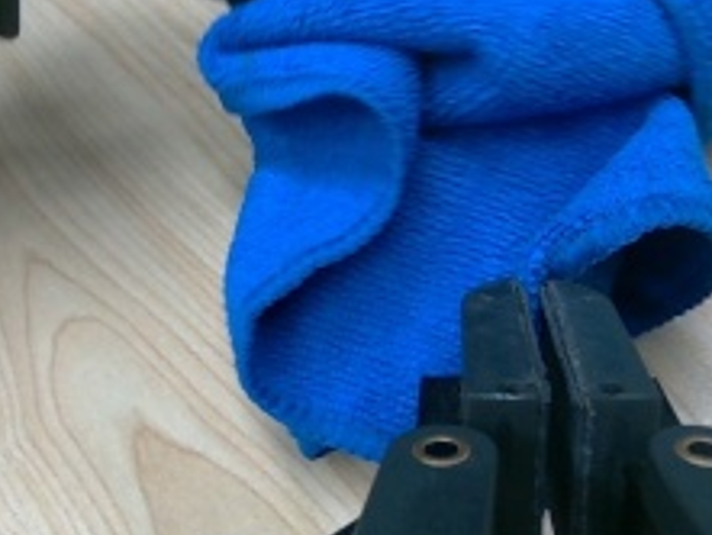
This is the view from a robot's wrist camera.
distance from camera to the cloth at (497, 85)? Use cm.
about 13.1cm
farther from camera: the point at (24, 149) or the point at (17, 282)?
the point at (24, 149)
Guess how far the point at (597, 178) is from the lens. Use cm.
about 10.3cm
